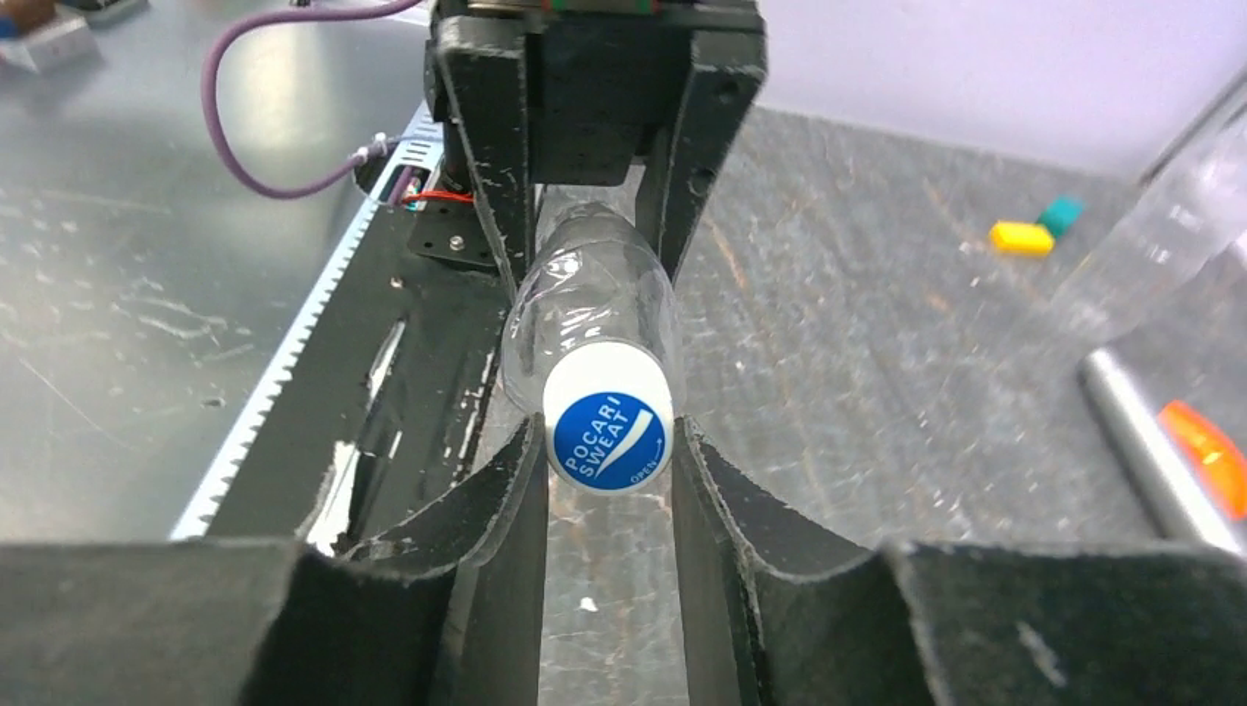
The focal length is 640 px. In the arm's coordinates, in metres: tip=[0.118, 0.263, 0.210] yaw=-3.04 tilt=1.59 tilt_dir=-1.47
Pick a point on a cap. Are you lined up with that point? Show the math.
Cap: at (608, 411)
Spot straight below the gripper: (613, 426)
Offset right in the image ~ -0.002 m
Offset up in the image ~ -0.004 m
Image right, in the arm's axes = (cos(yaw), sin(yaw)) = (cos(-3.04), sin(-3.04)) = (-0.995, -0.101)
Image up, in the arm's axes = (-sin(yaw), cos(yaw)) = (0.101, -0.995)
Move = offset right * image right + offset up * image up = -0.002 * (-0.995, -0.101) + (-0.004) * (0.101, -0.995) = (0.002, 0.004) m
New position = tip + move = (0.118, 0.263) + (0.002, 0.004) = (0.120, 0.267) m
Length of the move = sqrt(0.002**2 + 0.004**2) = 0.004 m
Lined up (within 0.02 m)? 0.004 < 0.02, so yes
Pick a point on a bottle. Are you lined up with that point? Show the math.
Bottle: at (590, 334)
Spot straight below the gripper: (613, 426)
Offset right in the image ~ -0.006 m
Offset up in the image ~ 0.027 m
Image right, in the arm's axes = (cos(yaw), sin(yaw)) = (cos(-3.04), sin(-3.04)) = (-0.995, -0.101)
Image up, in the arm's axes = (-sin(yaw), cos(yaw)) = (0.101, -0.995)
Move = offset right * image right + offset up * image up = -0.006 * (-0.995, -0.101) + 0.027 * (0.101, -0.995) = (0.009, -0.026) m
New position = tip + move = (0.118, 0.263) + (0.009, -0.026) = (0.127, 0.237) m
Length of the move = sqrt(0.009**2 + (-0.026)**2) = 0.028 m
Lined up (within 0.02 m)? 0.028 >= 0.02, so no
